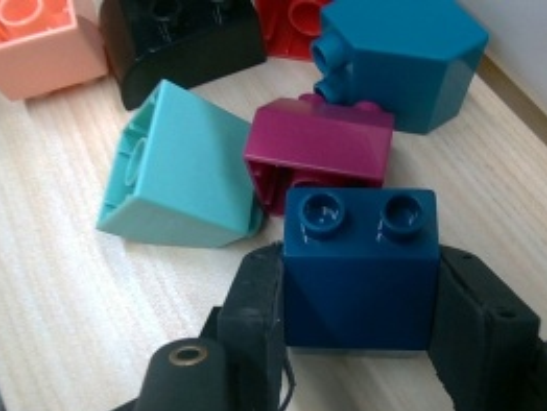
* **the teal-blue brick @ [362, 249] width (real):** 1.1 in
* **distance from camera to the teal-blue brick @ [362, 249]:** 3.2 in
